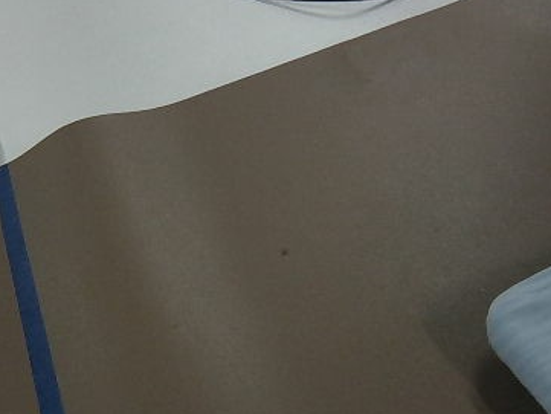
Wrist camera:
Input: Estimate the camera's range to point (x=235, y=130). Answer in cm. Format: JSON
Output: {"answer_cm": 38}
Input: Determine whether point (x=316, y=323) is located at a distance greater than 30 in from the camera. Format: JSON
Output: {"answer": false}
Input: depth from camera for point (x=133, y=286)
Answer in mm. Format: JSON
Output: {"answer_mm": 325}
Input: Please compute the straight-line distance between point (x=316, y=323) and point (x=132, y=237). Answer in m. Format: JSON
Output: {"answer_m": 0.10}
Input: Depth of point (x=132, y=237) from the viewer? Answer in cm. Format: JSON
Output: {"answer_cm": 34}
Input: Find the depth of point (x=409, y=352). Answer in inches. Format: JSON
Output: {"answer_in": 12}
